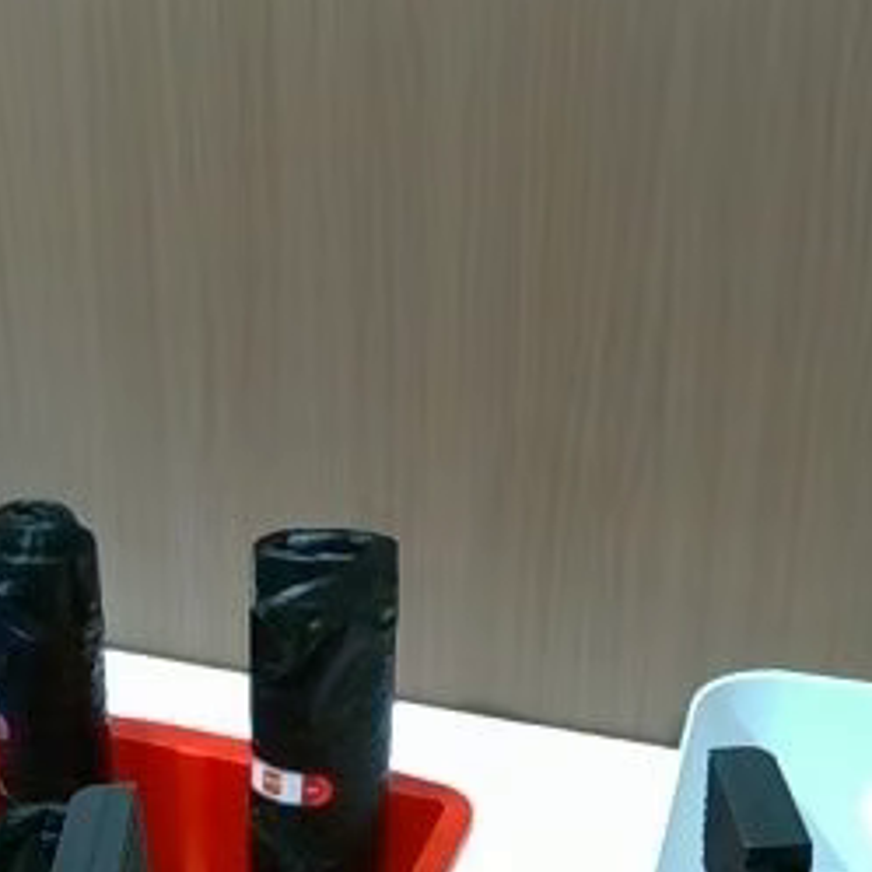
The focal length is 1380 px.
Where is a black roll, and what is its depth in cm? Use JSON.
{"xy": [323, 586], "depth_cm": 41.3}
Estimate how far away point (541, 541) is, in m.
0.609
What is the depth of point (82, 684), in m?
0.456
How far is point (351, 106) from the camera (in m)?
0.576
